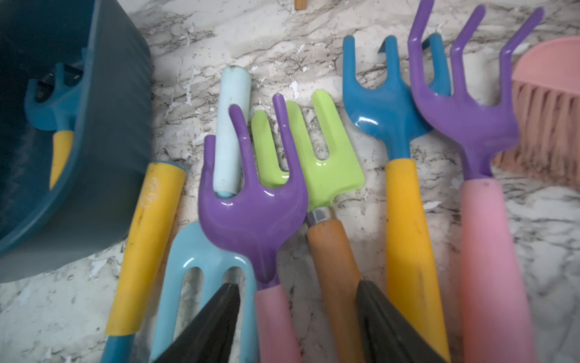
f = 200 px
Any idea how far the point at (342,201) is from the point at (71,100) (millimeters)? Return JSON. Answer: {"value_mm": 253}
Straight-line distance, the point at (352,113) to the point at (495,41) (millimeters)? Return JSON. Answer: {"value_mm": 137}
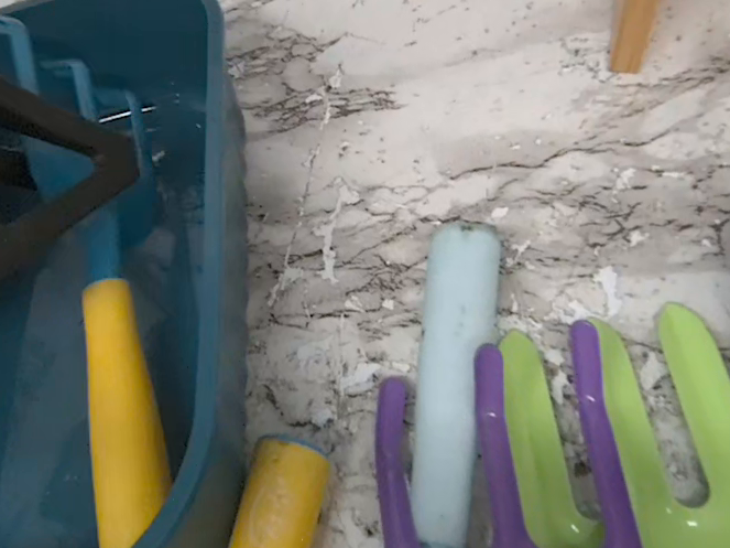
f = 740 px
Any idea how far the point at (701,70) is from the point at (474,393) (millimeters)? Return JSON. Answer: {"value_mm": 164}
Straight-line distance, the point at (312,262) to the point at (479,249) (millimeters)? Return JSON. Answer: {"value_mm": 72}
